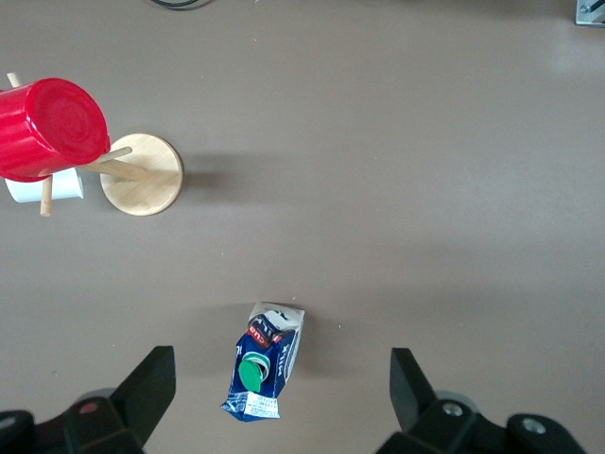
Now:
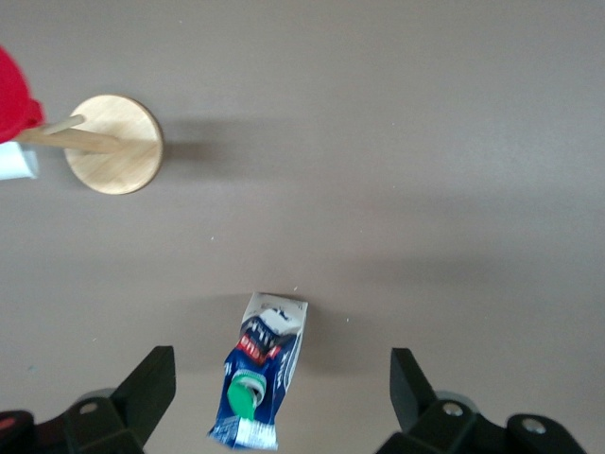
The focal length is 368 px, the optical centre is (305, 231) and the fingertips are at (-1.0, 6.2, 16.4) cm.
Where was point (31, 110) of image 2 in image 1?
[106, 141]
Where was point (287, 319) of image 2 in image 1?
[287, 319]
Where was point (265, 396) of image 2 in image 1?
[269, 374]
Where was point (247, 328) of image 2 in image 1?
[253, 321]
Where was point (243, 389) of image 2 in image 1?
[252, 364]
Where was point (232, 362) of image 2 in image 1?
[242, 345]
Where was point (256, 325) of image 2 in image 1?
[261, 320]
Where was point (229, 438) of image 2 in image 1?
[238, 410]
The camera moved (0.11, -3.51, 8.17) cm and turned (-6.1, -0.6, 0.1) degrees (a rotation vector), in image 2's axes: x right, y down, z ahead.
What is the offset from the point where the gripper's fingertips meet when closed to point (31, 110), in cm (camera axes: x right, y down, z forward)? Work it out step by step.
In image 1: (106, 141)
Lens distortion: small
Corrected for the turn = (106, 141) rotated by (6.1, 0.6, -0.1) degrees = (104, 99)
Parallax in x = 104 - 31 = 73 px
Pixels from centre = 104 - 305 = -201 px
Depth = (focal length × move right - pixels from centre × move ahead) / parallax = (368 × 0.11 - (-201) × 8.17) / 73 = (40.48 - (-1642.17)) / 73 = 1682.65 / 73 = 23.1 cm
Right of the camera ≈ -17.4 cm
Down from the camera ≈ -7.7 cm
Offset = (right, down, depth) - fingertips = (-17.4, -7.7, 23.1) - (-1.0, 6.2, 16.4) = (-16.4, -13.9, 6.7) cm
Would closing now pinch that exact spot? no
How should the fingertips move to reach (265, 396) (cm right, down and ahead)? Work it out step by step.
In image 1: (269, 374)
Lens distortion: small
Corrected for the turn = (269, 374) rotated by (6.1, 0.6, -0.1) degrees = (274, 330)
Parallax in y = 330 - 396 = -66 px
Pixels from centre = 330 - 231 = 99 px
Depth = (focal length × move down - pixels from centre × move ahead) / parallax = (368 × (-3.51) - 99 × 8.17) / (-66) = (-1291.68 - 808.83) / (-66) = -2100.51 / (-66) = 31.8 cm
Right of the camera = (x - centre x) × depth / focal length = (265 - 305) × 31.8 / 368 = -3.5 cm
Down from the camera = (y - centre y) × depth / focal length = (396 - 231) × 31.8 / 368 = 14.3 cm
Offset = (right, down, depth) - fingertips = (-3.5, 14.3, 31.8) - (-1.0, 6.2, 16.4) = (-2.5, 8.1, 15.4) cm
Would closing now pinch that exact spot? no
